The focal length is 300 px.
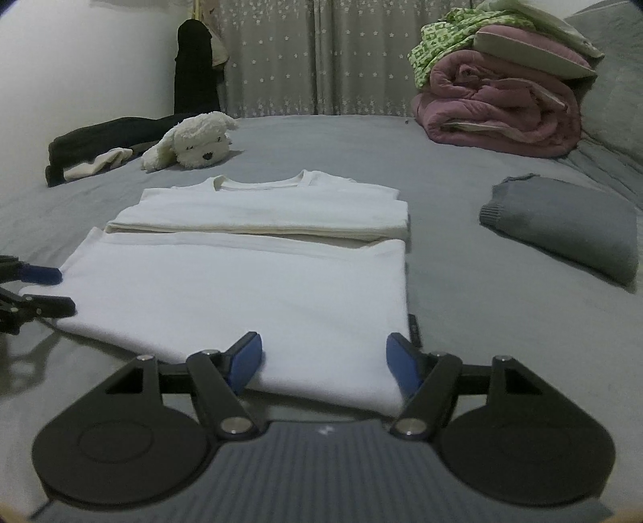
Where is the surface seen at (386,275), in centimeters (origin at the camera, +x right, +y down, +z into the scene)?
(4.1, 0.6, 19.9)

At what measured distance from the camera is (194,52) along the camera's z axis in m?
1.781

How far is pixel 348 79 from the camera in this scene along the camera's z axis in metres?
1.934

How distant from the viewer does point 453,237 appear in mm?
281

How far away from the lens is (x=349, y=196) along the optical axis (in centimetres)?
33.3

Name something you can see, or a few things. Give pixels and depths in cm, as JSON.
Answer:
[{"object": "white T-shirt", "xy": [249, 282], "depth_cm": 20.3}, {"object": "white plush dog", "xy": [197, 141], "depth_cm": 53.9}, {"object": "rolled pink quilt", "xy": [502, 109], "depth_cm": 64.5}, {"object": "folded grey sweater", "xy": [563, 221], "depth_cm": 23.4}]

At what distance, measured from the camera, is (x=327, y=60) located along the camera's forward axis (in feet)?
6.107

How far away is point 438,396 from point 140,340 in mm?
161

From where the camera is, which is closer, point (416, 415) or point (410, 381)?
point (416, 415)

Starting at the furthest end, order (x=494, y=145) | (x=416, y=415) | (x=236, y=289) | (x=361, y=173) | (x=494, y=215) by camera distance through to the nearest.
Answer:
(x=494, y=145) > (x=361, y=173) > (x=494, y=215) > (x=236, y=289) > (x=416, y=415)

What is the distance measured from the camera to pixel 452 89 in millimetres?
673

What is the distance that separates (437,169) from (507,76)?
1.626 ft

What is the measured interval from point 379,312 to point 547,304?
148 mm

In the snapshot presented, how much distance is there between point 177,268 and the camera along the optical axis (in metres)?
0.232

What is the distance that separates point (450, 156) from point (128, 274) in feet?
2.053

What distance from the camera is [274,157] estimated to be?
57.4 centimetres

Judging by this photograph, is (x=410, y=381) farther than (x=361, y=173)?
No

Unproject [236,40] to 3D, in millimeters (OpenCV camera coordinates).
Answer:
(-727, -1874, 1875)
